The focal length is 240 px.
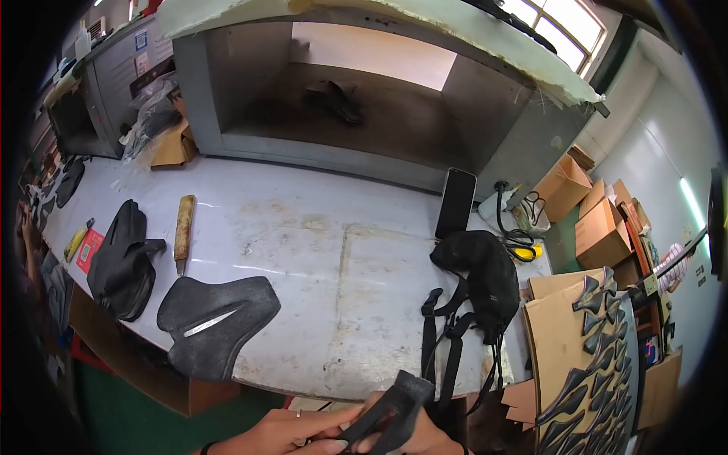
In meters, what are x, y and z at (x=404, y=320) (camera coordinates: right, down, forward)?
(0.059, 0.174, 0.388)

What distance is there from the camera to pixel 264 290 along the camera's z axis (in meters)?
0.358

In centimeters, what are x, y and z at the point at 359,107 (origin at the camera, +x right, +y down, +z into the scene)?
(-3.1, -29.7, 55.4)

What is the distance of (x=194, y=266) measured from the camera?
0.348 metres

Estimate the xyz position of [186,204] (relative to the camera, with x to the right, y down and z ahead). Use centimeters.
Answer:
(-39.9, -3.9, 38.9)

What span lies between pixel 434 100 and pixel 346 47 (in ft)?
1.248

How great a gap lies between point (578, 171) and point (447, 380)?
9.485ft

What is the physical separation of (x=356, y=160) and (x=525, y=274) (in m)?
0.518

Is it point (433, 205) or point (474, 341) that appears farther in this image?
point (433, 205)

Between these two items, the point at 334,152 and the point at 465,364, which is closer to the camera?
the point at 465,364

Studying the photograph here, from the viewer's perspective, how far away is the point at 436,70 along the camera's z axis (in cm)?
73.3

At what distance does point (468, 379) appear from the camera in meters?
0.338

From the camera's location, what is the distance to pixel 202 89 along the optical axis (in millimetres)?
322

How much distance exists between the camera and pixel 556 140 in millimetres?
376

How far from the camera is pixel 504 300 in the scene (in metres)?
0.369

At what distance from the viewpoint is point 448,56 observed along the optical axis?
68.5cm

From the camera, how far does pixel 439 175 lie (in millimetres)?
524

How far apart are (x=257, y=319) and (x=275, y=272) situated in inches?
3.59

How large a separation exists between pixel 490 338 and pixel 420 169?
0.395 meters

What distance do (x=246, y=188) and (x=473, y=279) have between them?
19.92 inches
